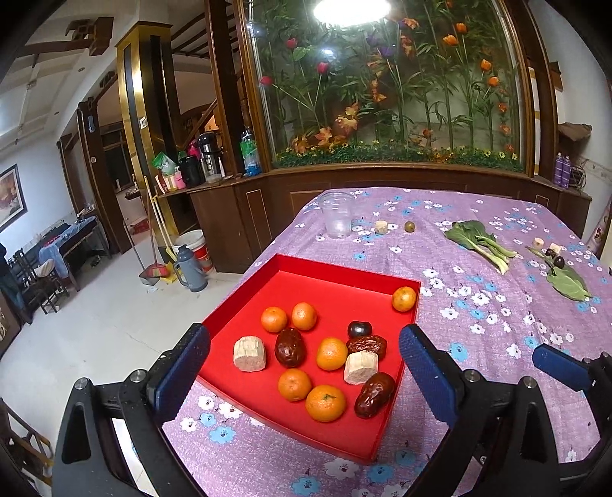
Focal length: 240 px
Range to pixel (153, 212)? -> 1.78 meters.
What's nearer the camera in this picture, pixel (192, 295) or pixel (298, 173)? -> Pixel (298, 173).
Between pixel (467, 169) and pixel (394, 266), which is nearer the lens? -> Pixel (394, 266).
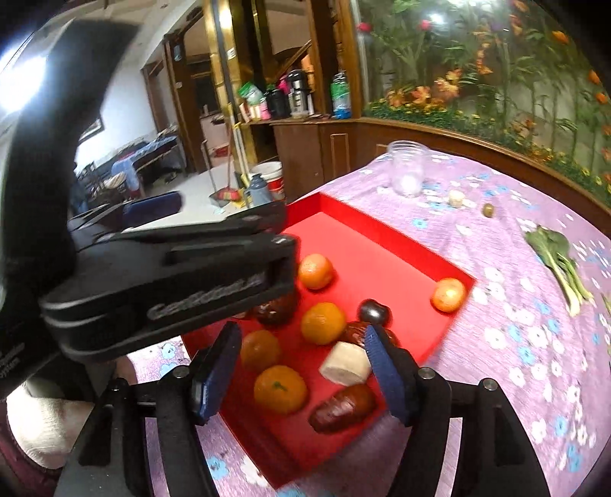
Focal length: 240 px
Range to pixel (448, 120)? -> 0.90 meters.
What's nearer the camera in this picture, pixel (332, 239) or pixel (354, 99)? -> Pixel (332, 239).
Between pixel (273, 197) and pixel (174, 180), which is nearer the lens? -> Pixel (273, 197).
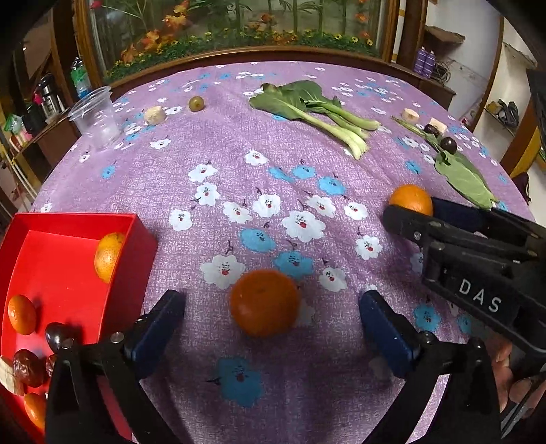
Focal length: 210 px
Range to pixel (233, 181)? -> 0.16 meters.
What's nearer the camera in this picture, pixel (282, 329) or pixel (302, 150)? -> Pixel (282, 329).
Between pixel (197, 317) and pixel (400, 80), which is nearer the lens? -> Pixel (197, 317).
